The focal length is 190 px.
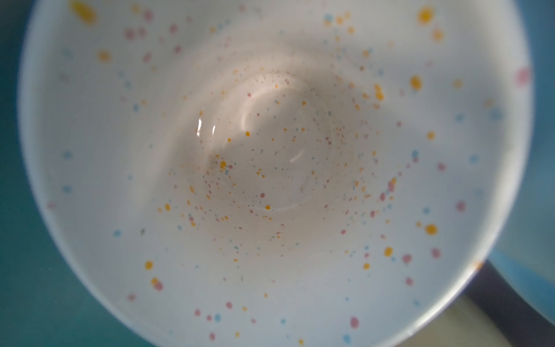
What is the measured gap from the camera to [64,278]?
15.6 centimetres

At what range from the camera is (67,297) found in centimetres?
16.3

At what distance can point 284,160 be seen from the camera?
13.5 centimetres
